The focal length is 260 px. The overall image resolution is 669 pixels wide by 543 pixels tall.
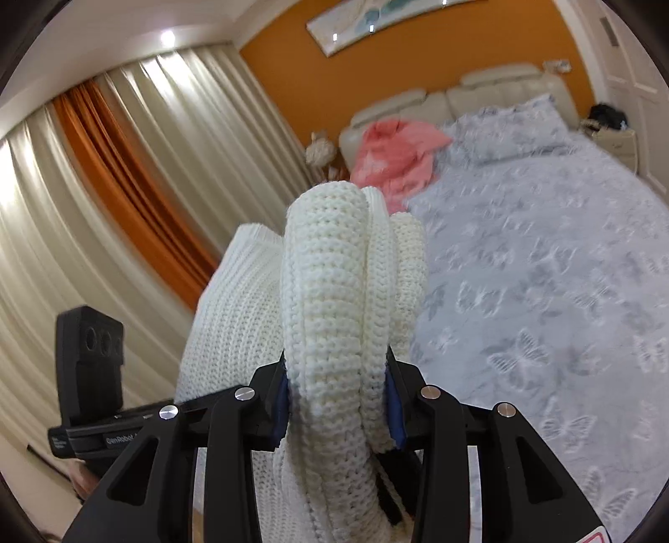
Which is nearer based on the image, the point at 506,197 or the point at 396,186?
the point at 506,197

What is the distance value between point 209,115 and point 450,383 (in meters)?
2.168

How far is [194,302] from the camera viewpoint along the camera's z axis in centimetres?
129.7

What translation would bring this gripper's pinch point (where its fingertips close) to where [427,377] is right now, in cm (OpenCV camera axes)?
(19.4, 17.1, 37.3)

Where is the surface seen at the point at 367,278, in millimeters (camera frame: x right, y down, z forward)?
(14, -1, 111)

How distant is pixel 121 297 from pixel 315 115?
2092 millimetres

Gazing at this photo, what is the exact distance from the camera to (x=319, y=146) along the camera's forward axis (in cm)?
209.5

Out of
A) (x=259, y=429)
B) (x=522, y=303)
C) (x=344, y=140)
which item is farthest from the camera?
(x=344, y=140)

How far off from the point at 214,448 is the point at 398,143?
1.652 metres

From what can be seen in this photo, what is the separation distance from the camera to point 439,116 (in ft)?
4.604

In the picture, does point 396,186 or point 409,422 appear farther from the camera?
point 396,186

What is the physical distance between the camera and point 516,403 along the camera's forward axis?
350 millimetres

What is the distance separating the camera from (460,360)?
488 millimetres

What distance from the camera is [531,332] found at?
1.410ft

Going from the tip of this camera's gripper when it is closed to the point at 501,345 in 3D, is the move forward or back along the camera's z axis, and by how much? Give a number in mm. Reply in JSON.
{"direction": "forward", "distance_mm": 327}

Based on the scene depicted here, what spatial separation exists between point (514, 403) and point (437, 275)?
17.40 inches

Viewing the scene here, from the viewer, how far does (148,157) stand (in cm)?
113.7

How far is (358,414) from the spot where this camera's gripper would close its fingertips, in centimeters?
3.8

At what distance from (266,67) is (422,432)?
2678 mm

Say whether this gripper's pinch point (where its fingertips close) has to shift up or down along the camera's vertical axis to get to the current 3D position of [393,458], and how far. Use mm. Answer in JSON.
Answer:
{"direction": "down", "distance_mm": 43}

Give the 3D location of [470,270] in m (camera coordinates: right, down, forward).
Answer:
(0.379, -0.030, 0.666)

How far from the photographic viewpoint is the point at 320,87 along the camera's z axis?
69.53 inches

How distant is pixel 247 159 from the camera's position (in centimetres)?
179.0

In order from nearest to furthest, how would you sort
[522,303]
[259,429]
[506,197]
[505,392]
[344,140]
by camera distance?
[259,429]
[505,392]
[522,303]
[506,197]
[344,140]

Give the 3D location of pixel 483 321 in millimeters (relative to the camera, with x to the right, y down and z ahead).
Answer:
(339, 95, 524)

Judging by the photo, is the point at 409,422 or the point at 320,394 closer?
the point at 409,422

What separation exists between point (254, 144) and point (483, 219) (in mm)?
1822
